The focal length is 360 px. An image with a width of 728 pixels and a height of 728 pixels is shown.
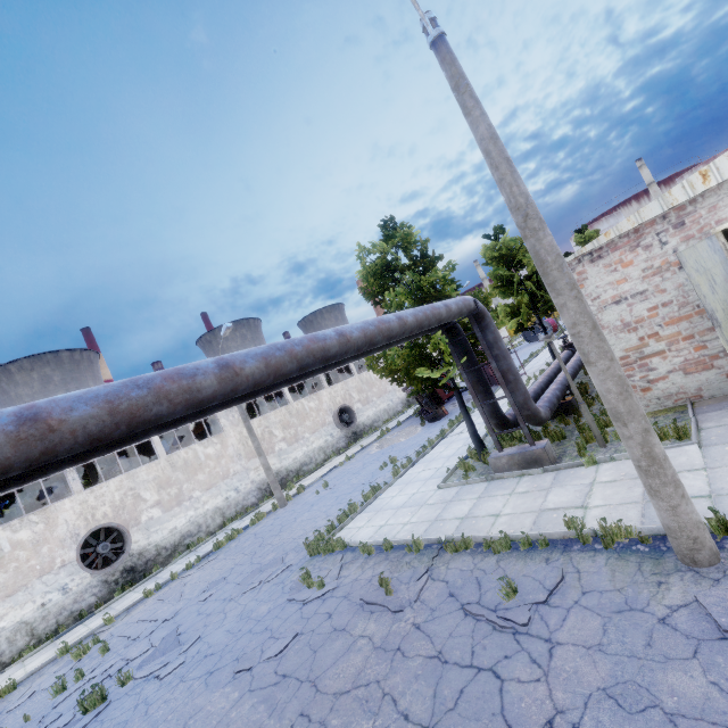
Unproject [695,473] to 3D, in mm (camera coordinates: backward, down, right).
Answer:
(-7000, 2111, 6377)

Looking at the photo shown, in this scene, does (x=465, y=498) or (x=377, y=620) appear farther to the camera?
(x=465, y=498)

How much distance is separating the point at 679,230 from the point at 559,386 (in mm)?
5884

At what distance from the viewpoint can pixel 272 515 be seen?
1950 centimetres

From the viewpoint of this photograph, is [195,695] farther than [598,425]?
No

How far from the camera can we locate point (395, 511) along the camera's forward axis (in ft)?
39.8

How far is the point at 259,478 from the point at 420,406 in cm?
1577

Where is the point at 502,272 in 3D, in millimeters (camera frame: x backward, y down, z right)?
(-23172, -5829, 8798)

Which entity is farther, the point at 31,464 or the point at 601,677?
the point at 601,677

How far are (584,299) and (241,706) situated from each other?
8885 millimetres

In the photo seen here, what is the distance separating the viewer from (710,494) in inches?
248

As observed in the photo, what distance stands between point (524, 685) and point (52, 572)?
68.4 ft

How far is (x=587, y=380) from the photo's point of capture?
17.1 metres

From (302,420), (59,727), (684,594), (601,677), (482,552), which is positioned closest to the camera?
(601,677)

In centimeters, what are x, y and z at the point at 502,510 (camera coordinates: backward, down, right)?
(-900, 361, 342)

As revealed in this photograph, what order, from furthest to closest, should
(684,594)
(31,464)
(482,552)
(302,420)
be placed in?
1. (302,420)
2. (482,552)
3. (684,594)
4. (31,464)

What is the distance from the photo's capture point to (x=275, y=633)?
27.1ft

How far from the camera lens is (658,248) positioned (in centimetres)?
966

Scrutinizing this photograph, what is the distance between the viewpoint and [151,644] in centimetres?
1059

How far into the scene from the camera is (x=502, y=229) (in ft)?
78.0

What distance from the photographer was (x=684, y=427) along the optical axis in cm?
821

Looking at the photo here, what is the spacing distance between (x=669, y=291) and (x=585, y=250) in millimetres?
2355

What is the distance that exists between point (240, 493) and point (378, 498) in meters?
12.9
